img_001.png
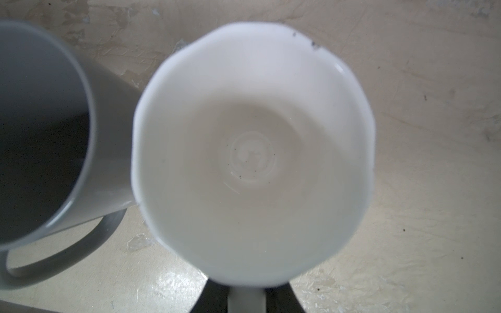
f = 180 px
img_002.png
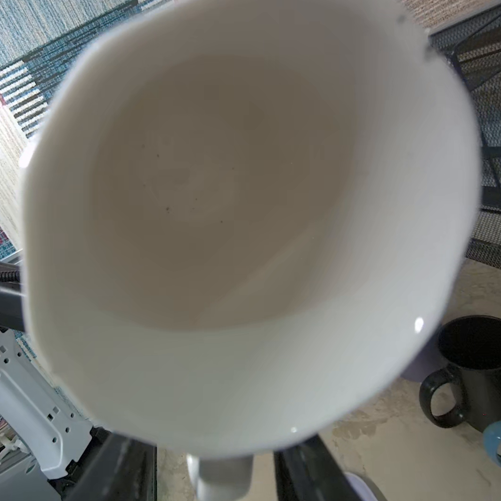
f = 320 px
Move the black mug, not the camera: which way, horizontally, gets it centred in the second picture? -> Left
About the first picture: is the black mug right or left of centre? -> Left
